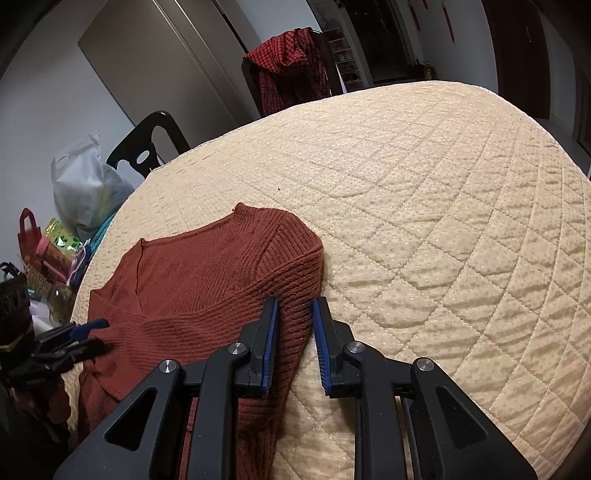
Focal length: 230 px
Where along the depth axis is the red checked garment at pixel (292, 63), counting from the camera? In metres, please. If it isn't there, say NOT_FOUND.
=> Approx. 0.590 m.
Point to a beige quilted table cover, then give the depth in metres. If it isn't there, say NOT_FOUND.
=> (443, 222), 0.126 m
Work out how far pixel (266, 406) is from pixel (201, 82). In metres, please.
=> Approx. 1.095 m.
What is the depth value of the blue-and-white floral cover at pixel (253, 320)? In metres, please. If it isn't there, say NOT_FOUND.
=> NOT_FOUND
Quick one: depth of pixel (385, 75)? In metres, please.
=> Approx. 2.283 m.
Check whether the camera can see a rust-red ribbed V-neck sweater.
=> Yes.
